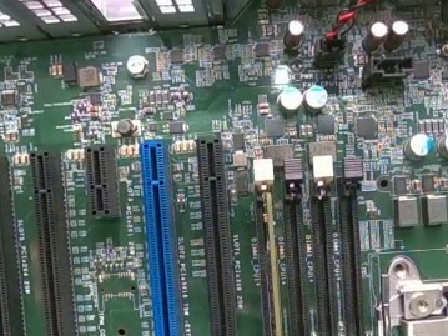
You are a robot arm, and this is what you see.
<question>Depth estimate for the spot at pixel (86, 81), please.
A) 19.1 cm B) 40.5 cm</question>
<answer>A</answer>
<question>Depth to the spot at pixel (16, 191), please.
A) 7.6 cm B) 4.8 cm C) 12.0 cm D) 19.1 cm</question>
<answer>D</answer>
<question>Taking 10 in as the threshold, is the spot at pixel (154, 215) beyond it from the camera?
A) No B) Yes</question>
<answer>A</answer>
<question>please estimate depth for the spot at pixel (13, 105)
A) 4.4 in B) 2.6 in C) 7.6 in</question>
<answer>C</answer>
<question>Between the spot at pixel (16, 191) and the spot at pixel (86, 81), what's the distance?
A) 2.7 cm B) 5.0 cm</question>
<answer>B</answer>
